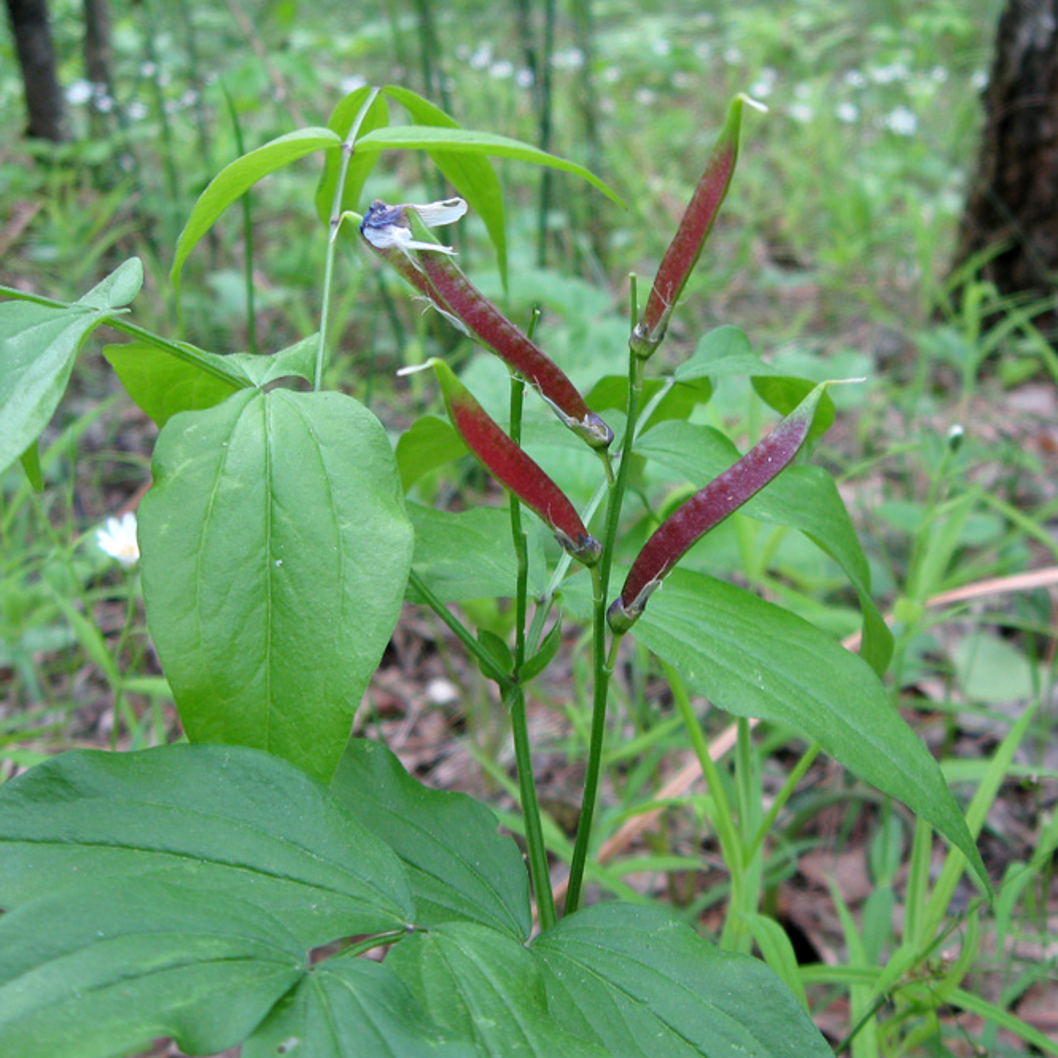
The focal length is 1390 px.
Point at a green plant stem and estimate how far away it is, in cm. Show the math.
Pixel: (516, 692)
Edge pixels: (535, 311), (544, 926)
Span in pixels = sqrt((544 - 535)**2 + (926 - 311)**2) = 615 px
Real span ~ 11.4 cm
Depth = focal length * real span / span in pixels = 1390 * 11.4 / 615 = 25.8 cm
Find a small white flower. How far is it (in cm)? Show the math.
Pixel: (398, 225)
Edge pixels: (361, 231), (466, 210)
Span in pixels = sqrt((466 - 361)**2 + (231 - 210)**2) = 107 px
Real span ~ 1.7 cm
Depth = focal length * real span / span in pixels = 1390 * 1.7 / 107 = 22.1 cm
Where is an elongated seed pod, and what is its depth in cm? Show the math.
Pixel: (691, 233)
Edge pixels: (640, 353), (748, 99)
Span in pixels = sqrt((748 - 640)**2 + (353 - 99)**2) = 276 px
Real span ~ 4.2 cm
Depth = focal length * real span / span in pixels = 1390 * 4.2 / 276 = 21.2 cm
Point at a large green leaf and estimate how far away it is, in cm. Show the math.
Pixel: (796, 688)
Edge pixels: (567, 586), (987, 875)
Span in pixels = sqrt((987 - 567)**2 + (875 - 586)**2) = 510 px
Real span ~ 8.7 cm
Depth = focal length * real span / span in pixels = 1390 * 8.7 / 510 = 23.7 cm
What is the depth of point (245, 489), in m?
0.219
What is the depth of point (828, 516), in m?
0.265
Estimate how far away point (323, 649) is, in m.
0.212
